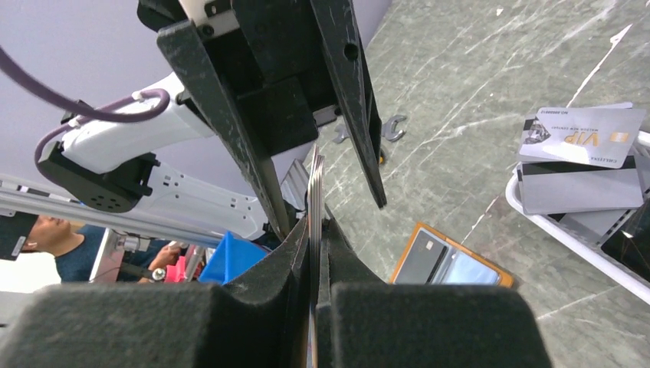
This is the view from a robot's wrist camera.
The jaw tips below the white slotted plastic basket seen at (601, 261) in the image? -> no
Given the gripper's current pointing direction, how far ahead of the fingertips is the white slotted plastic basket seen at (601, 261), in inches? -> 1.5 in
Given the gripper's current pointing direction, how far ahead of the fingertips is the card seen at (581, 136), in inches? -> 5.6 in
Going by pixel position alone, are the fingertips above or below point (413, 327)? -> above
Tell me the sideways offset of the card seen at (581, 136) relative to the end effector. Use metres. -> right by 0.231 m
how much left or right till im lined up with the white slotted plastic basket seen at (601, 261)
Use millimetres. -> right by 219 mm
